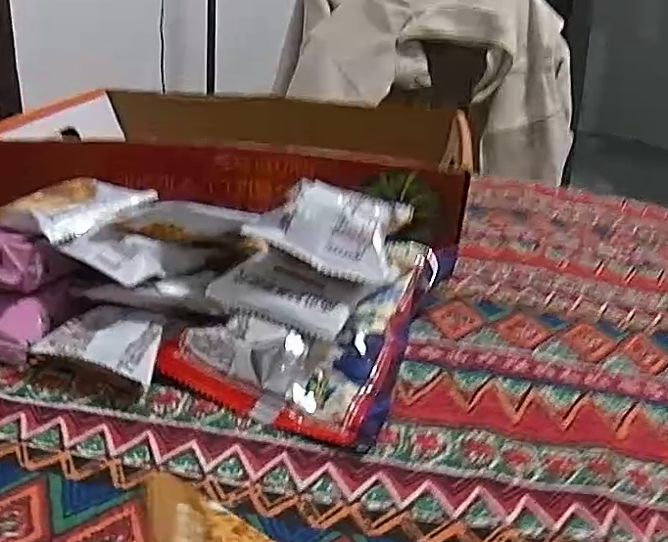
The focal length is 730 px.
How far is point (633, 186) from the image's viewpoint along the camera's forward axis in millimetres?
2157

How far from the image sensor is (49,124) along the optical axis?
553 mm

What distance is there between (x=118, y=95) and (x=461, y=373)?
468mm

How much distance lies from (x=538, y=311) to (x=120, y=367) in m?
0.239

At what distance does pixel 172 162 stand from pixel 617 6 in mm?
2078

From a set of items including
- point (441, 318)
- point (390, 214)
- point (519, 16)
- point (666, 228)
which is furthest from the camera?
point (519, 16)

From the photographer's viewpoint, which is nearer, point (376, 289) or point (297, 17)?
point (376, 289)

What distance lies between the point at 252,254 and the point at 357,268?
5.6 cm

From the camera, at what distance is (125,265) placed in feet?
1.041

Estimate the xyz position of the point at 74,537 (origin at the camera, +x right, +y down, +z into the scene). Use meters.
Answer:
(-0.082, 0.083, 0.208)

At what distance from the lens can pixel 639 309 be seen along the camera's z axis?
0.432m

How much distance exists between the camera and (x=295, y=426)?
27.3 cm

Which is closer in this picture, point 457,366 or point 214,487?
point 214,487

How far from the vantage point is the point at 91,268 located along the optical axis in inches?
13.28

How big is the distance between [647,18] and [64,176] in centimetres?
218.7

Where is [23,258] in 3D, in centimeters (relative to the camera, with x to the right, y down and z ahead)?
(-14.6, -1.0, 32.5)

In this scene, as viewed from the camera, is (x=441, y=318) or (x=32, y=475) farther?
(x=441, y=318)

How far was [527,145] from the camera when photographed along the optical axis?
129.5cm

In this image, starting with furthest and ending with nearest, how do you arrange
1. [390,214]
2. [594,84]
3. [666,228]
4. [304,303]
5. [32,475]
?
[594,84] → [666,228] → [390,214] → [304,303] → [32,475]

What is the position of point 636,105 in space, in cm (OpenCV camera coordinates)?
(97.3, -57.0, 217.6)

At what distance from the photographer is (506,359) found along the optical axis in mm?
346

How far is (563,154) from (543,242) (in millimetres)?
831

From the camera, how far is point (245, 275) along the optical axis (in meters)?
0.318
